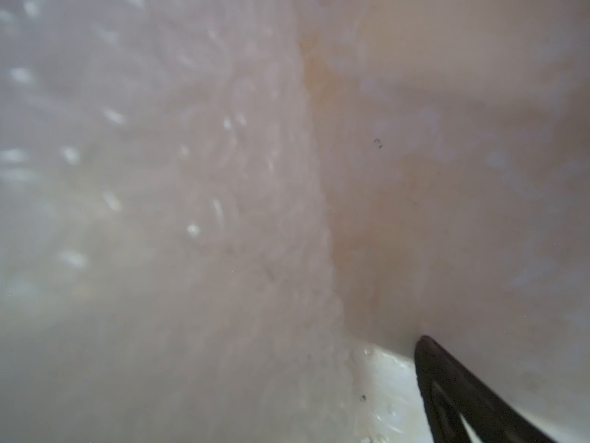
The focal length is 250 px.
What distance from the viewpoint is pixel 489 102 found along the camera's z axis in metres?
0.08

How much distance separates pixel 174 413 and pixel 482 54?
15.2cm

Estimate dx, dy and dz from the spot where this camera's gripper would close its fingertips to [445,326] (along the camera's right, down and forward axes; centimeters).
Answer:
(5.5, -1.1, -0.2)

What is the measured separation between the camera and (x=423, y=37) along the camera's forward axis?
3.10 inches

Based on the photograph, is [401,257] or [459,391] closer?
[459,391]

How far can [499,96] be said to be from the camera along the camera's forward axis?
0.08m

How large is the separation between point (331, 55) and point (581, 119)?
3.10 inches

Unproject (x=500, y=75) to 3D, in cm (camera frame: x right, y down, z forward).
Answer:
(6.4, -4.2, 7.5)

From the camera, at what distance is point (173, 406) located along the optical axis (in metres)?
0.09

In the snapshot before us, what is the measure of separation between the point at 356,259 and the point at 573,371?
79mm

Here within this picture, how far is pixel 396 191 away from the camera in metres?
0.09

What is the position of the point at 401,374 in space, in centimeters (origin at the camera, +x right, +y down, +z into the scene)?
(4.4, 5.8, 10.3)

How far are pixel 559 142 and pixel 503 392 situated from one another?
0.08m

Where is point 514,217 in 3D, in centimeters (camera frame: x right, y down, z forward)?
(7.3, -0.1, 8.1)

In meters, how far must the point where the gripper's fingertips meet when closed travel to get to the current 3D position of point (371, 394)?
0.04

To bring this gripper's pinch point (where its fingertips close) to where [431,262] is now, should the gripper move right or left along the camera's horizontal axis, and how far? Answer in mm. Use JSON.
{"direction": "right", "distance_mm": 49}

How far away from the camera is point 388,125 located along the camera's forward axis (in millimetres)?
87

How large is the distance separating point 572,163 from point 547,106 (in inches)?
0.70

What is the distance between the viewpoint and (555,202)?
0.08 meters

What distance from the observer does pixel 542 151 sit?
0.07 m

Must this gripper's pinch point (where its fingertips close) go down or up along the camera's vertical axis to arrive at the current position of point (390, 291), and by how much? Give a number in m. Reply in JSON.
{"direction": "up", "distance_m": 0.022}

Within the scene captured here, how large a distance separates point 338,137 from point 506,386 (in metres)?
0.11

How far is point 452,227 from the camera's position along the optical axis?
0.287ft
